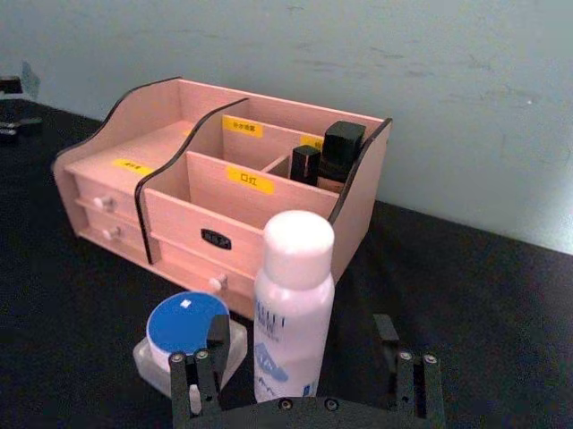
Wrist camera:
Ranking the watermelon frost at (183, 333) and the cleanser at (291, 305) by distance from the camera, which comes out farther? the watermelon frost
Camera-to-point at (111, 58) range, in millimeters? approx. 608 mm
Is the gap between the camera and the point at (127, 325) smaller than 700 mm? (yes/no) yes
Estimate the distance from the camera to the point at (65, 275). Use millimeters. approx. 340 mm
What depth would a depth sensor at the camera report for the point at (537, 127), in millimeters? approx. 368 mm
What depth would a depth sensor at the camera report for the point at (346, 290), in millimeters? approx. 337 mm
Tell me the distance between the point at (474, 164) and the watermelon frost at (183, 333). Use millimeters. approx. 372 mm
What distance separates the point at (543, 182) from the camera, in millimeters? approx. 389 mm
